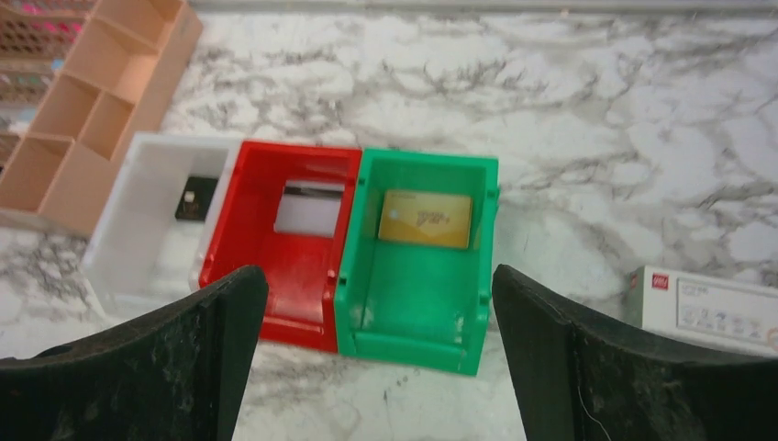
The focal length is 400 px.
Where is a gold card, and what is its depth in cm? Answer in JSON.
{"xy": [427, 219], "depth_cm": 39.2}
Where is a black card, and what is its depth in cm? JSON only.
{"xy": [195, 197], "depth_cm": 44.7}
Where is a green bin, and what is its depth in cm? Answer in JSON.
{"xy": [404, 312], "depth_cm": 37.6}
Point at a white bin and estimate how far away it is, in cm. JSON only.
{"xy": [138, 239], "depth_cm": 40.5}
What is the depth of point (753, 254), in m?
0.362
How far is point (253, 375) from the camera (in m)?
0.382
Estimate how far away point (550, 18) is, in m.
0.482
